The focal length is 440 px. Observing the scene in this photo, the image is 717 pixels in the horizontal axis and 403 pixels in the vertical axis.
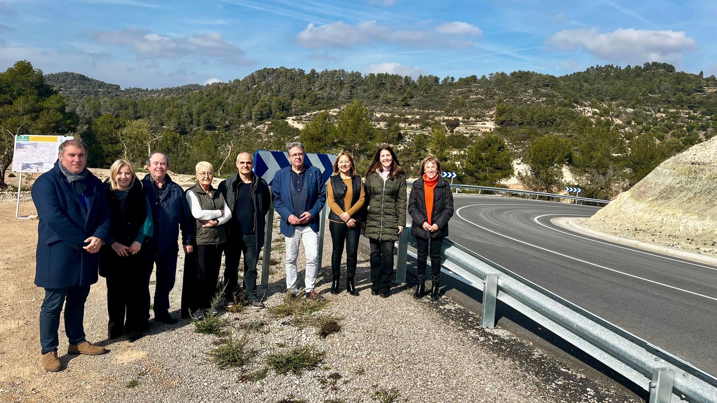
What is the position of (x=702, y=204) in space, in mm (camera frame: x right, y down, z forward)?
(12643, 124, 16031)

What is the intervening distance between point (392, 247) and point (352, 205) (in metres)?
0.73

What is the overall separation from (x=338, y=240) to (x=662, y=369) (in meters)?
3.66

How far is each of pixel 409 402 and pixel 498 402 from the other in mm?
662

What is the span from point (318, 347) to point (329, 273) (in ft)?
9.16

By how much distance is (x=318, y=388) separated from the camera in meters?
3.36

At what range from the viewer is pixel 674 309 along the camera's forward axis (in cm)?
649

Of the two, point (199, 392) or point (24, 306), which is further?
point (24, 306)

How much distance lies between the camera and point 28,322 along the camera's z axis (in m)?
4.59

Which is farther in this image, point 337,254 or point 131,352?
point 337,254

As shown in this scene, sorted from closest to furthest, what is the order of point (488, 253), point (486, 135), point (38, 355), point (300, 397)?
point (300, 397), point (38, 355), point (488, 253), point (486, 135)

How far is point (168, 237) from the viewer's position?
14.7 feet

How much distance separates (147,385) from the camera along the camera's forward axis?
337 centimetres

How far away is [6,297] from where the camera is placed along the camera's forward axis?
5.40 m

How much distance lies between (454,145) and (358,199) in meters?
57.7

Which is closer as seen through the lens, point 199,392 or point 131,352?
point 199,392

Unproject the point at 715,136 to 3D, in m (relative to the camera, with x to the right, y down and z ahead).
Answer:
(15.02, -2.72, 18.36)

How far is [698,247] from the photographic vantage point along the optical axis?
13828 millimetres

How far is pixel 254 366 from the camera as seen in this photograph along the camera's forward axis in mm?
3691

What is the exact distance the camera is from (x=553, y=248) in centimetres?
1185

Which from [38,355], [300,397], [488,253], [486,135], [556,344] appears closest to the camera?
[300,397]

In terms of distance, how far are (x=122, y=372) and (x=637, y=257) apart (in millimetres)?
12271

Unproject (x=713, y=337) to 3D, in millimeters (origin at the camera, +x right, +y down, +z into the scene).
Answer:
(4329, 1658, 5312)
